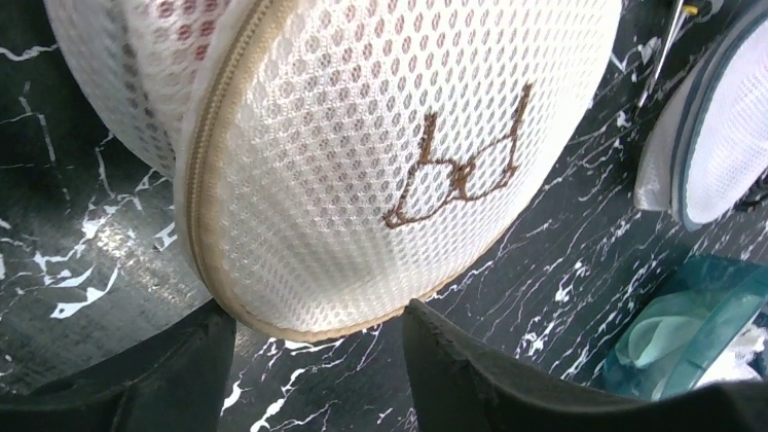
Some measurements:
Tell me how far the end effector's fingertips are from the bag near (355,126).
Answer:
69 mm
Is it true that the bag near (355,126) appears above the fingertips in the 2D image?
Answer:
yes
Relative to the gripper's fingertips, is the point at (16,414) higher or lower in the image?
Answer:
lower
